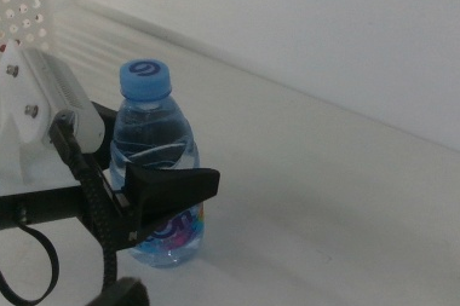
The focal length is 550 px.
The camera depth at the bottle is 36.3 cm.
Side to side, the width of the blue cap is about 3.1 cm.
